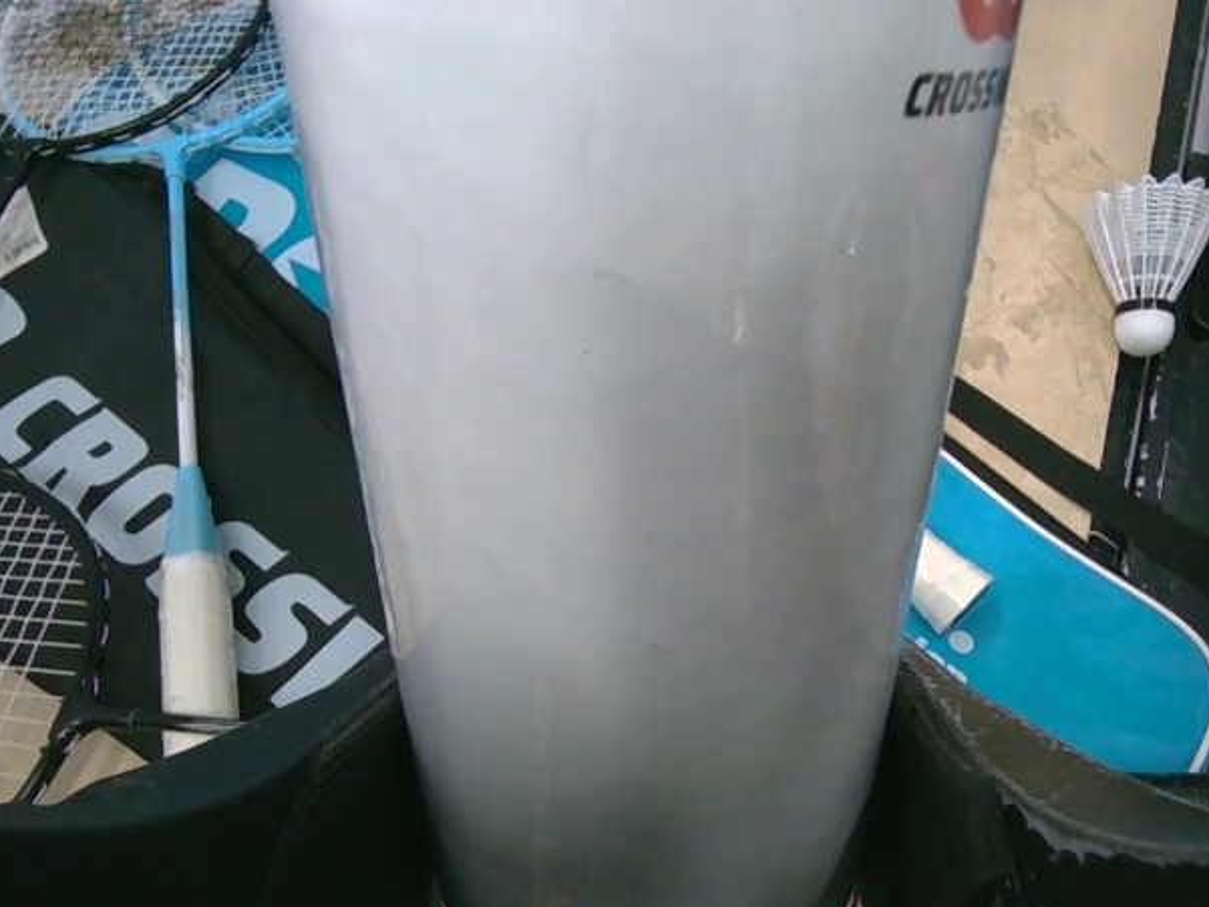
Where would you grab the white-wrapped racket handle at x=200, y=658, its right or left side, to pull it in toward the middle of the image? right
If you average the pixel positions of the white feather shuttlecock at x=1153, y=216 and the white-wrapped racket handle, is the result to the left or right of the white feather shuttlecock? left
If you slide a card upward over the picture from the bottom, which of the white feather shuttlecock or the white-wrapped racket handle disappears sooner? the white-wrapped racket handle
Trimming the picture strip by strip from its bottom, does the white-wrapped racket handle survive longer than the white feather shuttlecock? no
If the photo were rotated 180 degrees, which side would the white feather shuttlecock end up on, left or right? left
